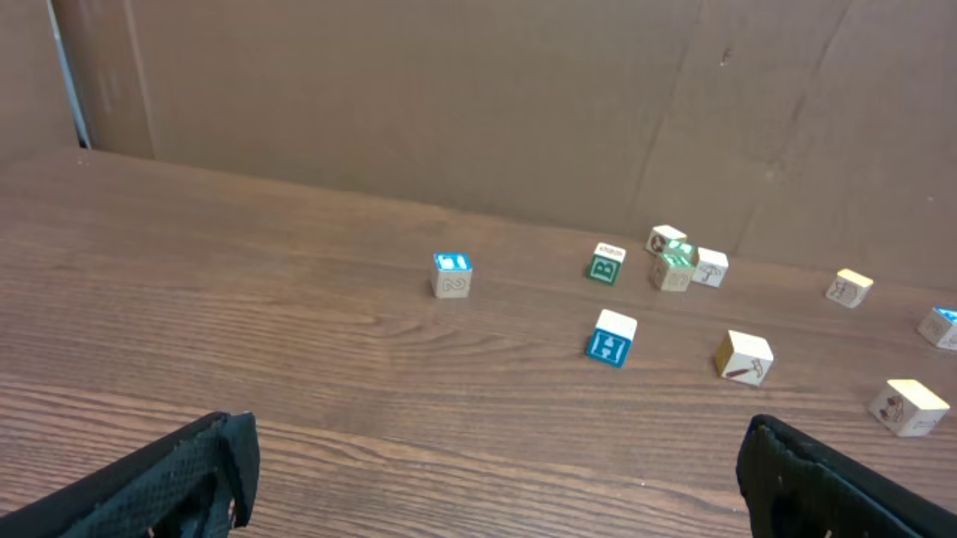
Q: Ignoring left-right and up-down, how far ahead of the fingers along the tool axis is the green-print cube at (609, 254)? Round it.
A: Around 39 cm
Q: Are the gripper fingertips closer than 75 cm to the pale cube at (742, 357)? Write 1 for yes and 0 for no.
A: 1
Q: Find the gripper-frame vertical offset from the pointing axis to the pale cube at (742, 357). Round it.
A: Down: 16 cm
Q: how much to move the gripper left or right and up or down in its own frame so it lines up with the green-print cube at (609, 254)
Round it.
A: Right: 13 cm, down: 14 cm
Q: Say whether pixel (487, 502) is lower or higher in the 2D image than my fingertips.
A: Lower
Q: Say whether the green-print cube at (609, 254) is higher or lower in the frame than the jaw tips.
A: Higher
